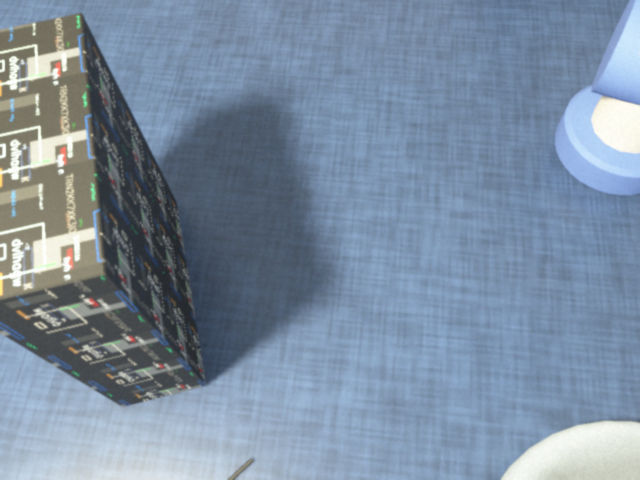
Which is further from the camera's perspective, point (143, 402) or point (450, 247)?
point (450, 247)

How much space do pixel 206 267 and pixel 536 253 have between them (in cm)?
27.0

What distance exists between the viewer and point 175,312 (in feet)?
1.312

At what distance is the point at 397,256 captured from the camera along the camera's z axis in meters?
0.493

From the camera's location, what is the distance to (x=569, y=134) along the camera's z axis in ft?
1.645

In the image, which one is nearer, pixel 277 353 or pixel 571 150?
pixel 277 353

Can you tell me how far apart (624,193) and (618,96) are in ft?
0.329

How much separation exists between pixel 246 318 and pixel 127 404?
0.353 ft

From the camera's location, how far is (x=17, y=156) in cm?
29.4

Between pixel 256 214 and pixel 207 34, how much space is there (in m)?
0.221

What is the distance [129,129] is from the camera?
1.290 feet

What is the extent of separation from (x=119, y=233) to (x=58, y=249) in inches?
1.52

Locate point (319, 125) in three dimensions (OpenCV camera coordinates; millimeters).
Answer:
(0, -106, 556)

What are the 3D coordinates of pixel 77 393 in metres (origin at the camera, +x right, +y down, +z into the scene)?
(-0.183, 0.116, 0.453)

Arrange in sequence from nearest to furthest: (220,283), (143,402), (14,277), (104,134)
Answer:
1. (14,277)
2. (104,134)
3. (143,402)
4. (220,283)

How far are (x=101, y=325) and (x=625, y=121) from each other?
1.326 feet

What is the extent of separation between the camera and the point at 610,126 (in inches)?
18.83

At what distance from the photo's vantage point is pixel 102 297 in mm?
282

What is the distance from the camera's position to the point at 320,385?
44.8 centimetres

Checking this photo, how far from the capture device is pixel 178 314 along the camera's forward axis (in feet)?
1.341

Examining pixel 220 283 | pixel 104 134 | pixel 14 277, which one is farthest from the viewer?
pixel 220 283

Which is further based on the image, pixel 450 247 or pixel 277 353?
pixel 450 247

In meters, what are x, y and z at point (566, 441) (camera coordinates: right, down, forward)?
(0.167, 0.137, 0.407)
